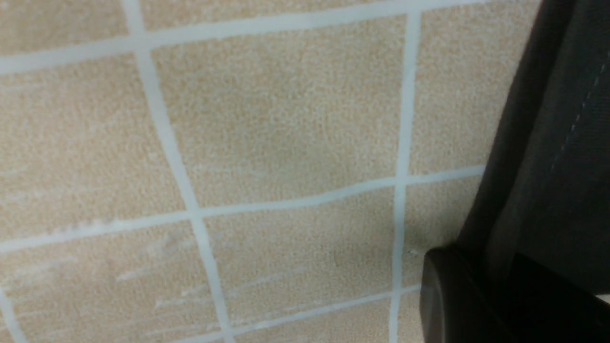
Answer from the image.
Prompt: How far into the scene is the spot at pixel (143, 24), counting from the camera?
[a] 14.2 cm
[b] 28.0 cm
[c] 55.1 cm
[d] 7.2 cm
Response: [d]

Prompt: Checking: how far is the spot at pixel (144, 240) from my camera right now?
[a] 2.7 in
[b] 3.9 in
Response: [b]

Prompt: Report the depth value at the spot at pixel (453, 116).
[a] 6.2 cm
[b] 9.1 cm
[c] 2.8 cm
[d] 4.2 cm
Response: [b]

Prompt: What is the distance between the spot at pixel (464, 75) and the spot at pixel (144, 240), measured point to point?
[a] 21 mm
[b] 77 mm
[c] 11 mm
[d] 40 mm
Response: [b]

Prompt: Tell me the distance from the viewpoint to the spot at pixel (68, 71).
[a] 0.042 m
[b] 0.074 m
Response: [b]

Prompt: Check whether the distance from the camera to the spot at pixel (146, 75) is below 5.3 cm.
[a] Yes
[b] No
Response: [b]

